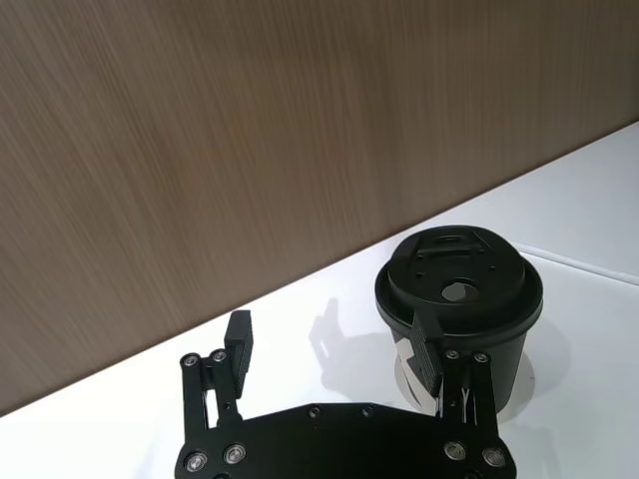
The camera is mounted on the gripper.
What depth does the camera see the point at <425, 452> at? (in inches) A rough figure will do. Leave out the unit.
4
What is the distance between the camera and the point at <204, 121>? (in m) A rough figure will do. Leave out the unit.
0.31
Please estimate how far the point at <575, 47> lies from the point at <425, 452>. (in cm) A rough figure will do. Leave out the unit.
53
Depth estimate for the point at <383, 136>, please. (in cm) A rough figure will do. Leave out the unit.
39
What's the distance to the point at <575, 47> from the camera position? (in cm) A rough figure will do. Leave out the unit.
45
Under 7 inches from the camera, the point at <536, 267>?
No.
